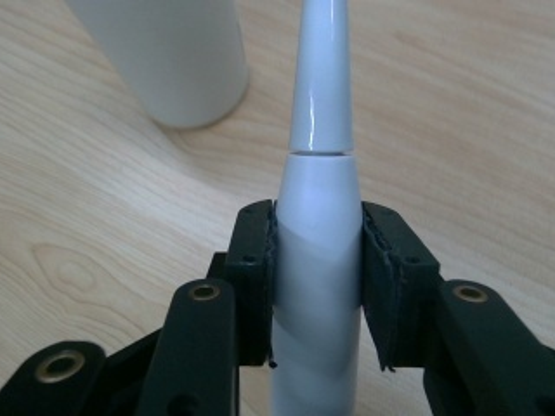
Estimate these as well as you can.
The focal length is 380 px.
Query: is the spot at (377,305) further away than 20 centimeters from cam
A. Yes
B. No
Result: B
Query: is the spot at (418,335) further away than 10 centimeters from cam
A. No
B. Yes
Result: A
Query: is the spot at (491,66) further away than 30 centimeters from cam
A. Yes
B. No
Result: B
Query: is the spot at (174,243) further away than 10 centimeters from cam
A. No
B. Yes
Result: B
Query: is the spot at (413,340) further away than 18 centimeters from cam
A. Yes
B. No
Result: B
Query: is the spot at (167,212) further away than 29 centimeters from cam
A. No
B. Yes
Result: A
